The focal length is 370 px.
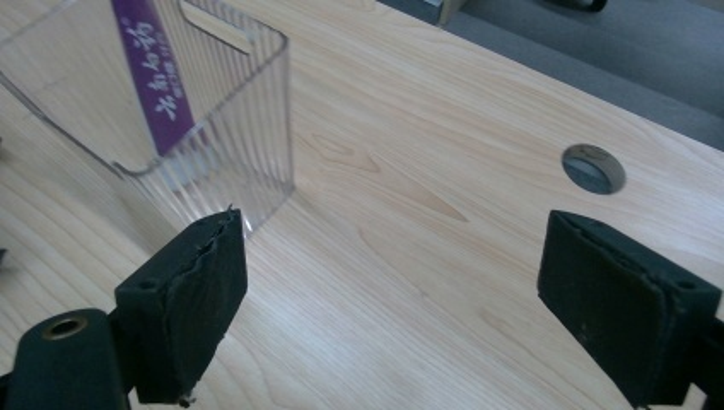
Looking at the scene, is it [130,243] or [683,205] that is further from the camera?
[683,205]

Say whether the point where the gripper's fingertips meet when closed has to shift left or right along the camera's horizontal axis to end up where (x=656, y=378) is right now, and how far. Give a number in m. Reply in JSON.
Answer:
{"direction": "right", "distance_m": 0.042}

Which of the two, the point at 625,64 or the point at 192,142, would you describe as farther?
the point at 625,64

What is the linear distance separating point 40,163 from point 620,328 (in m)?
0.34

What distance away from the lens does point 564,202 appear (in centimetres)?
27.2

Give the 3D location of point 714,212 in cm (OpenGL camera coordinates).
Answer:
(26.5, -0.6, -27.6)

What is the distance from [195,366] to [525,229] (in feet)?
0.78

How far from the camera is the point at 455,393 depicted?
0.660 feet

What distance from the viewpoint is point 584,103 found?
0.33m

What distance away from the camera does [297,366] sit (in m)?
0.20

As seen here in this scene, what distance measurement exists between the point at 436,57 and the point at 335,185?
0.17 metres

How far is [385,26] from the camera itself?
1.218ft

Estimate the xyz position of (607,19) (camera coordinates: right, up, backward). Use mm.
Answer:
(973, 733, -1457)

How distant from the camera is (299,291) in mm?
226

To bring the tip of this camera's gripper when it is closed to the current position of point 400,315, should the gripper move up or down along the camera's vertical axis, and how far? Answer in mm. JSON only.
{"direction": "down", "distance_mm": 59}

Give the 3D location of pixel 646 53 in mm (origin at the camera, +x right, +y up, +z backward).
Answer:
(1051, 557, -1358)

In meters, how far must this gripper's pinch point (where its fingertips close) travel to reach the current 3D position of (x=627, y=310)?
0.06

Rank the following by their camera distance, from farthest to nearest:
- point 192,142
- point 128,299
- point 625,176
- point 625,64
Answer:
1. point 625,64
2. point 625,176
3. point 192,142
4. point 128,299

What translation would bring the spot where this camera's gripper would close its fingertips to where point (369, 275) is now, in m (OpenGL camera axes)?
(-0.004, -0.038, -0.121)

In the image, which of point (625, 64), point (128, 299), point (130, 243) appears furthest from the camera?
point (625, 64)

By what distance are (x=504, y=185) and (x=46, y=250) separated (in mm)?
310

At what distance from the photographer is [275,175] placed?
0.23 m

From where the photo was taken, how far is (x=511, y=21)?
55.85 inches

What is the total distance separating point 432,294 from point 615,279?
6.46 inches

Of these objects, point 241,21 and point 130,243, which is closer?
point 241,21

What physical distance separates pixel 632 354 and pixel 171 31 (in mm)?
255

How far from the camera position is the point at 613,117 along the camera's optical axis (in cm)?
32.5
